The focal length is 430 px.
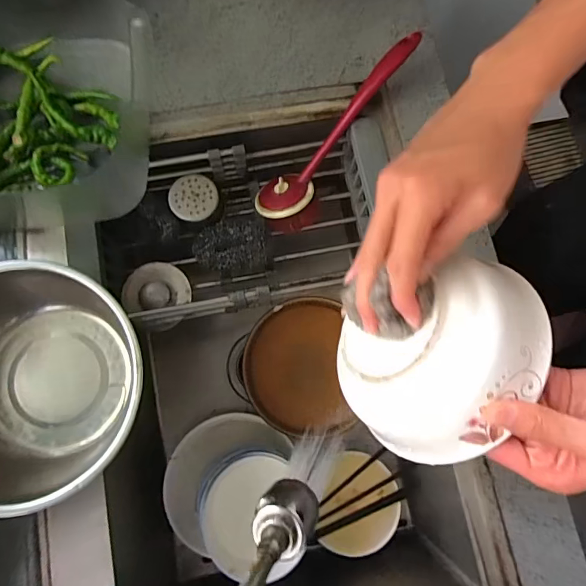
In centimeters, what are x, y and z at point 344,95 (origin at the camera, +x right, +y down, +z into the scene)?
(6.3, -24.3, 52.7)

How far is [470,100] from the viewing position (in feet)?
0.89

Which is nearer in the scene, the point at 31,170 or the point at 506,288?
the point at 506,288

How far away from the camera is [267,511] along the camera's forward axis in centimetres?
33.1

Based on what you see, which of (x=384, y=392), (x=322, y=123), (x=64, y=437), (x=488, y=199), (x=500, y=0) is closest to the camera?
(x=488, y=199)

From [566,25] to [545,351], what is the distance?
0.637ft

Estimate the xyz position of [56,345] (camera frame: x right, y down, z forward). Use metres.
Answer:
(-0.250, 0.055, 0.452)

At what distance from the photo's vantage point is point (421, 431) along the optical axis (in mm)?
290

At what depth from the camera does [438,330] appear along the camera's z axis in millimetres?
276

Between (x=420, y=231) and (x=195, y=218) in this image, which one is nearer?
(x=420, y=231)

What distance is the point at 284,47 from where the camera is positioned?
0.54 m

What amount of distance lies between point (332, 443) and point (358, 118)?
400 mm

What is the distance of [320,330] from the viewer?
0.58 m

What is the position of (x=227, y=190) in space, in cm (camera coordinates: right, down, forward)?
(-8.9, -13.9, 57.9)

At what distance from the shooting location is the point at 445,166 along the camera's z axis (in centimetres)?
25.0

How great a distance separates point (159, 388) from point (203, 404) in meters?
0.07

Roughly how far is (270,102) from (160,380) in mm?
442

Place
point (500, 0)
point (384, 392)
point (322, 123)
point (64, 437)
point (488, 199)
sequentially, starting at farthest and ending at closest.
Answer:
1. point (500, 0)
2. point (322, 123)
3. point (64, 437)
4. point (384, 392)
5. point (488, 199)

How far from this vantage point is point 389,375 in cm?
28.9

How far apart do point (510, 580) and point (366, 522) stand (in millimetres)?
179

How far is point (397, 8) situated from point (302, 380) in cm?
49.7

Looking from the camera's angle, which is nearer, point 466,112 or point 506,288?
point 466,112

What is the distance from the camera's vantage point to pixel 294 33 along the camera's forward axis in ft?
1.76
